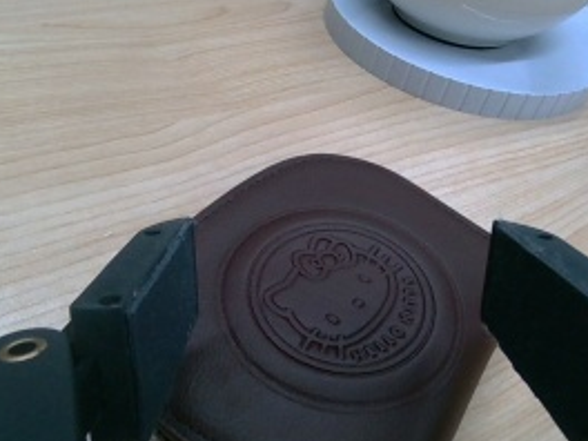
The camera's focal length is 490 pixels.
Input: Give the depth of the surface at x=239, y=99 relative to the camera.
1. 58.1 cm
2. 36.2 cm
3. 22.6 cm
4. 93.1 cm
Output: 3
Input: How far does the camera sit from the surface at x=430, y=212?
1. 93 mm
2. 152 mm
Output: 2
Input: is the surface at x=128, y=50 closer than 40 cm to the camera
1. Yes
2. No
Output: 1
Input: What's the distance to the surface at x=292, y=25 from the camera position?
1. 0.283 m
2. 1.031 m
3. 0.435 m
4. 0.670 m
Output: 1
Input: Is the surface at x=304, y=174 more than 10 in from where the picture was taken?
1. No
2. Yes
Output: 1
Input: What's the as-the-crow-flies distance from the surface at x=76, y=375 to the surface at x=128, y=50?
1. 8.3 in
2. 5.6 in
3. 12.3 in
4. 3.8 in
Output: 1
